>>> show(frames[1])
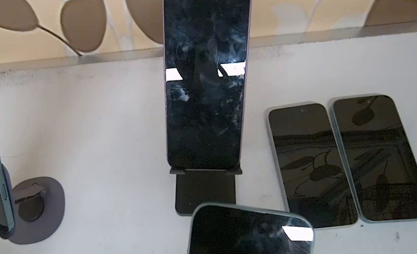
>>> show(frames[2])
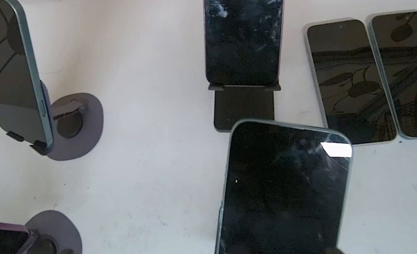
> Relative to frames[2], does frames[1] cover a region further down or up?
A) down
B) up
B)
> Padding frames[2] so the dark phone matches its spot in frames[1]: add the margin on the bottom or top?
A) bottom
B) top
B)
